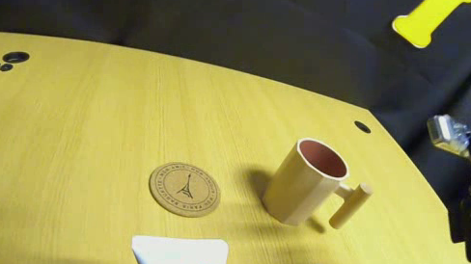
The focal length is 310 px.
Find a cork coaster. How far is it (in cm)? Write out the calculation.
Position in the image: (184, 189)
Edges: (150, 189), (219, 189)
Size in the image = 219 - 150 = 69 px
Actual size ~ 9.1 cm
Depth = focal length * actual size / size in the image = 310 * 9.1 / 69 = 40.9 cm
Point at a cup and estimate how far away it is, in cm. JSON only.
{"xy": [309, 174], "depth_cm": 34.4}
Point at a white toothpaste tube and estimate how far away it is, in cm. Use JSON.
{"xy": [180, 261], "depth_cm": 12.3}
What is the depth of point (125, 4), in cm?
53.4
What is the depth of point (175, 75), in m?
0.615
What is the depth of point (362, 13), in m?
0.563
